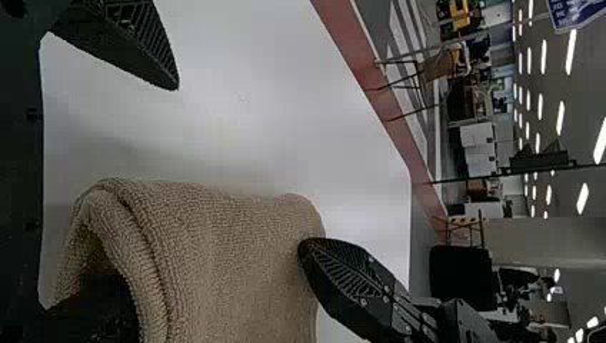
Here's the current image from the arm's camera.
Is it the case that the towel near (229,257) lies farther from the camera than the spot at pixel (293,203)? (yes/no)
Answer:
No.
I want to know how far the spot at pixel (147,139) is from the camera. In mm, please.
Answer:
199mm.
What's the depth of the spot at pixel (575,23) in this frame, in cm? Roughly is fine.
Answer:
234cm.
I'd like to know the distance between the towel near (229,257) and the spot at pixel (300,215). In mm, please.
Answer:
102mm.
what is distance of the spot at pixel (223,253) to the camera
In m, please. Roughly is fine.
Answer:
0.19m.
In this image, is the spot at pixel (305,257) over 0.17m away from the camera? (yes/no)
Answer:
Yes.
